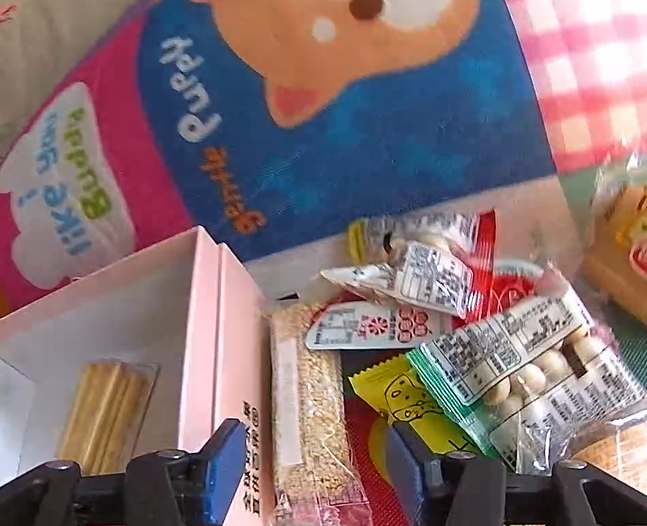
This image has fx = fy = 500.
What is the depth value of the grain bar near (308, 403), in m? Number only. 0.212
What is the depth value of the surface at (355, 20), in m? Number only. 0.231
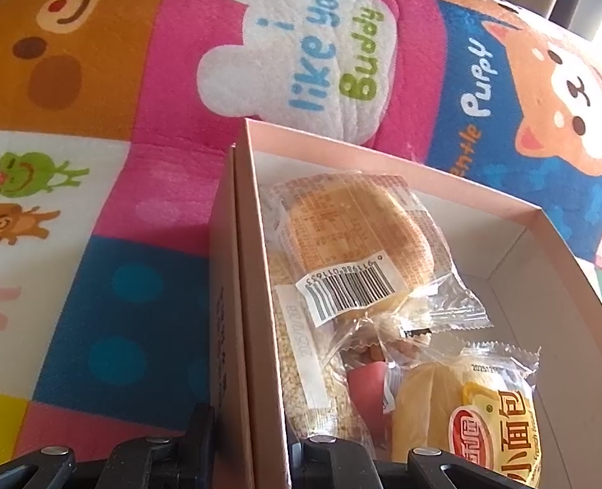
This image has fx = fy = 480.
What is the depth value of the surface at (464, 40), in m? Number only. 0.331
What is the depth value of the barcode near (350, 291), in m? Number only. 0.180
